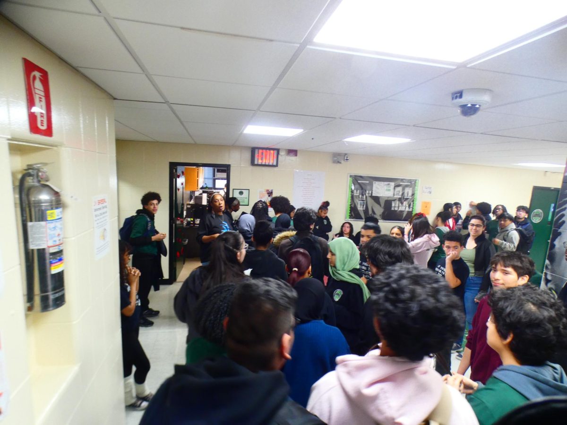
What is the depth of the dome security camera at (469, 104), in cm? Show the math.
Edge pixels: (450, 100), (491, 100)
Actual size ≈ 21.9 cm
Apparent size = 491 − 450 = 41 px
Focal length ≈ 280 px
Depth = focal length × actual size / apparent size = 280 × 21.9 / 41 = 149.6 cm
